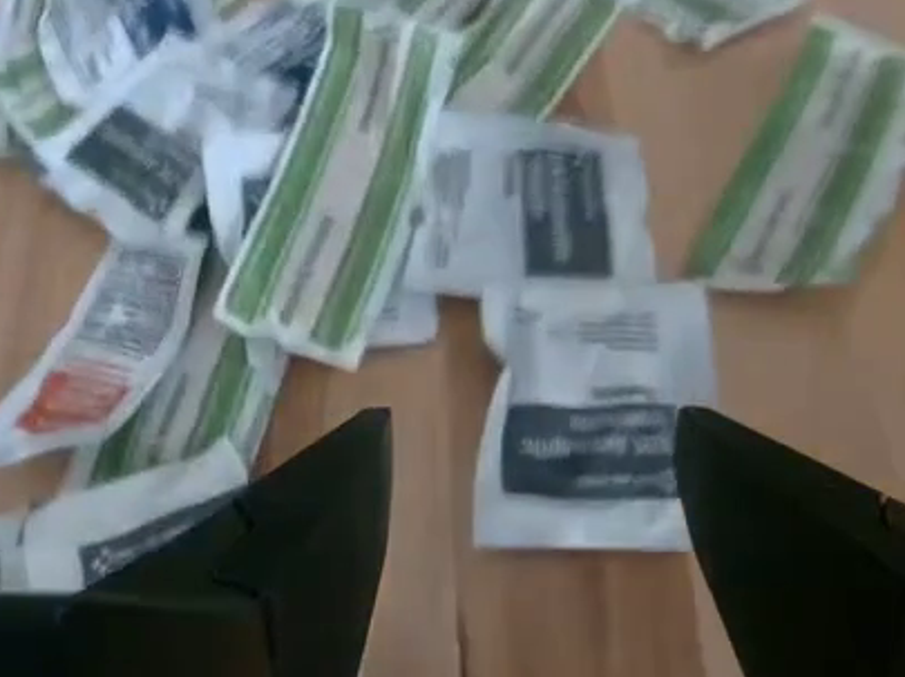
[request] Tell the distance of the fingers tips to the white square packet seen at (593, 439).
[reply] That's about 3.8 centimeters.
